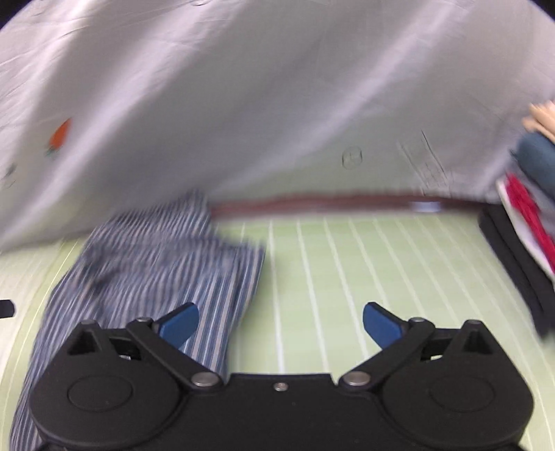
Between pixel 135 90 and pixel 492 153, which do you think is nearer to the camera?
pixel 135 90

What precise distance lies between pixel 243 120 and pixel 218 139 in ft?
0.137

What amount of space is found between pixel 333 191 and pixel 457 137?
0.215 metres

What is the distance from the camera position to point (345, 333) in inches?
8.72

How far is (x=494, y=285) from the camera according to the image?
246mm

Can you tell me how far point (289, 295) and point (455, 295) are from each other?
19.1cm

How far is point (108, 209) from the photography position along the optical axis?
353 millimetres

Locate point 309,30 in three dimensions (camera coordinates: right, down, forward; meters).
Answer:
(0.030, -0.235, 0.213)

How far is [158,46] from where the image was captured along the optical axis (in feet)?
0.672

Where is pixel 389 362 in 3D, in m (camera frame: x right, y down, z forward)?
(0.030, 0.033, 0.063)

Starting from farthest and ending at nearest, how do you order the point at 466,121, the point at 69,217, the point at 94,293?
the point at 69,217 > the point at 466,121 > the point at 94,293

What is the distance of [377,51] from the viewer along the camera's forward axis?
224 mm

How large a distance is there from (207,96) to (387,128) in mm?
231

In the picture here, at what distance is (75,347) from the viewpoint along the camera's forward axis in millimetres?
61

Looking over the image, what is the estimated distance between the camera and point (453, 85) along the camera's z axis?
0.240 m

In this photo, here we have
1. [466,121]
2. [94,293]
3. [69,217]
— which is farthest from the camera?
[69,217]

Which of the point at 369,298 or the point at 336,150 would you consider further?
the point at 336,150

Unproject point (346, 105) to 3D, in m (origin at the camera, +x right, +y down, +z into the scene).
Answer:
(0.076, -0.167, 0.277)

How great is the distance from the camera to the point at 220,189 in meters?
0.363

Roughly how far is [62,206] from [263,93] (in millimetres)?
373

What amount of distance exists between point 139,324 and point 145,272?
18.9 centimetres

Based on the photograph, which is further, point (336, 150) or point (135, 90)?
point (336, 150)

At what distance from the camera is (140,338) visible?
0.072 metres
